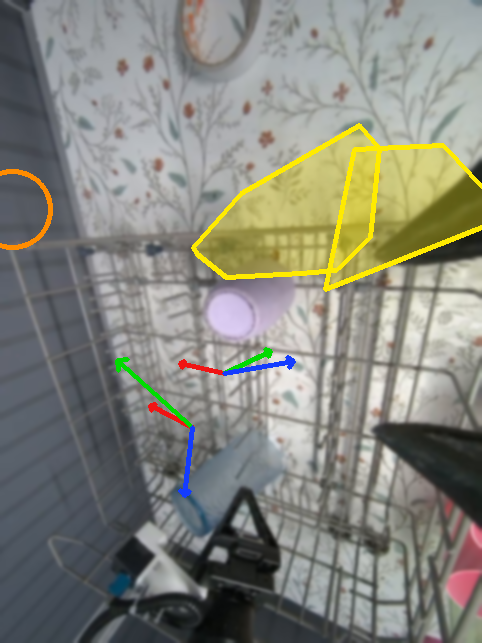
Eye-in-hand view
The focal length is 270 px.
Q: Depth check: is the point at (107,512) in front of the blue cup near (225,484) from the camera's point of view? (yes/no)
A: No.
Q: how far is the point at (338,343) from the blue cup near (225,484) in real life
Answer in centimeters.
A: 22.4
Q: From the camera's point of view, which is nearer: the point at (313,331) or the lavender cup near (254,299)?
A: lavender cup near (254,299)
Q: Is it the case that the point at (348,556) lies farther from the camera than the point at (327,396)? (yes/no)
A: Yes.
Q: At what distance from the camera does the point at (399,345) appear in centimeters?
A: 33.6
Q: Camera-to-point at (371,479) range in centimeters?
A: 39.6
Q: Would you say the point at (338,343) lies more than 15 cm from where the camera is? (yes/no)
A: Yes.
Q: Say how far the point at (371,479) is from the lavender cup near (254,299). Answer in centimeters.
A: 35.3
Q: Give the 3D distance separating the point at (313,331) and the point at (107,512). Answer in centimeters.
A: 64.4
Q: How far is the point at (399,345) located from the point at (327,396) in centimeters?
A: 11.8
